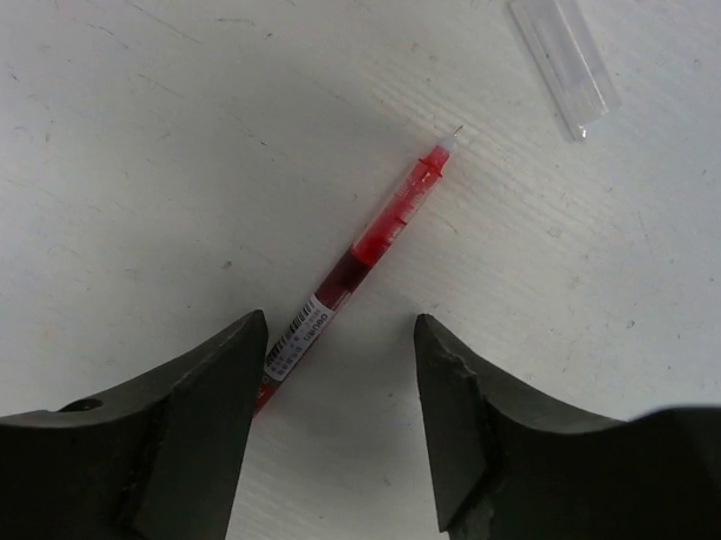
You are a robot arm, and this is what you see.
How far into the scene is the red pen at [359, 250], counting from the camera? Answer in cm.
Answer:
14.0 cm.
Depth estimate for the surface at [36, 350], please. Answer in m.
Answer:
0.152 m.
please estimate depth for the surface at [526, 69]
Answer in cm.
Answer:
13.1 cm.
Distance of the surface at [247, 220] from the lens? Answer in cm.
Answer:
14.2 cm.
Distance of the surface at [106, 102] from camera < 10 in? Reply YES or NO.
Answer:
YES.
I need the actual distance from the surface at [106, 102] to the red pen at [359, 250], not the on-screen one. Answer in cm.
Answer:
8.7 cm.
